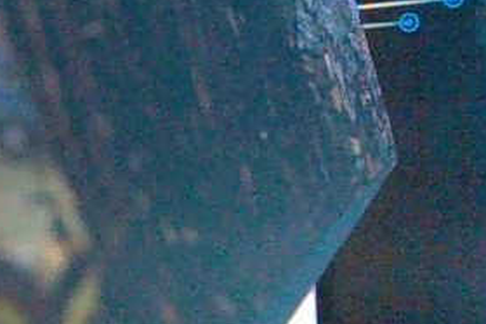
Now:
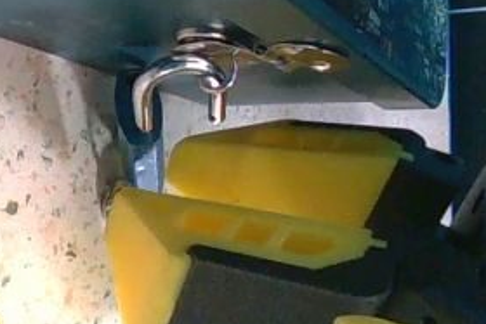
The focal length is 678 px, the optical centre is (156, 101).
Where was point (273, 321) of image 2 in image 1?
out of view
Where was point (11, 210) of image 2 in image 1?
out of view
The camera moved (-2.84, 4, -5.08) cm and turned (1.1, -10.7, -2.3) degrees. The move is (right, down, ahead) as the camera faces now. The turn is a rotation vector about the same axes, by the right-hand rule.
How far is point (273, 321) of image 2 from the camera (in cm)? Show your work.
In image 1: out of view, so can't triangulate
Depth by eye: about 12.8 cm
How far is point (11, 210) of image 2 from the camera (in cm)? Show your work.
In image 1: out of view, so can't triangulate
Depth by eye: about 15.3 cm
